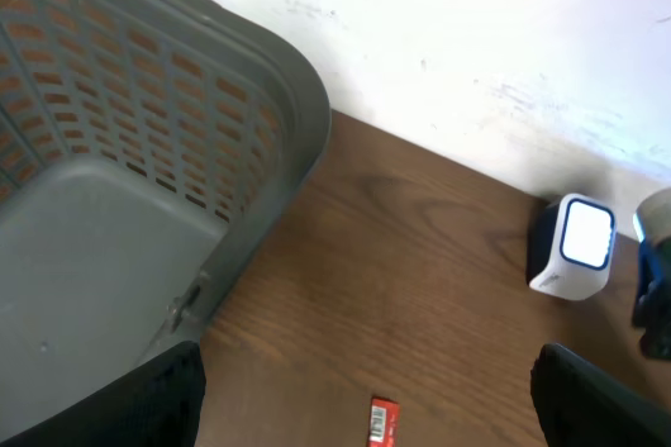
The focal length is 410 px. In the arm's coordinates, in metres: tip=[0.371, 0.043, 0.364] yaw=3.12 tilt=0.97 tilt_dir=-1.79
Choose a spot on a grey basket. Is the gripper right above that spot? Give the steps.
Grey basket: pixel (132, 94)
Going straight down, the gripper lands at: (257, 417)
Error right in the picture: about -0.150 m
Error up in the picture: about 0.249 m
Picture right, in the arm's axes = (cos(yaw), sin(yaw)) = (cos(3.12), sin(3.12)) = (-1.000, 0.022)
Picture up, in the arm's axes = (-sin(yaw), cos(yaw)) = (-0.022, -1.000)
Move = error right * picture right + error up * picture up = -0.150 * (-1.000, 0.022) + 0.249 * (-0.022, -1.000) = (0.145, -0.252) m
Goal = tip + move = (0.371, 0.043) + (0.145, -0.252) = (0.516, -0.209) m
Length of the move = sqrt(0.145^2 + (-0.252)^2) = 0.291 m
Lined up (within 0.02 m)? 0.291 >= 0.02, so no
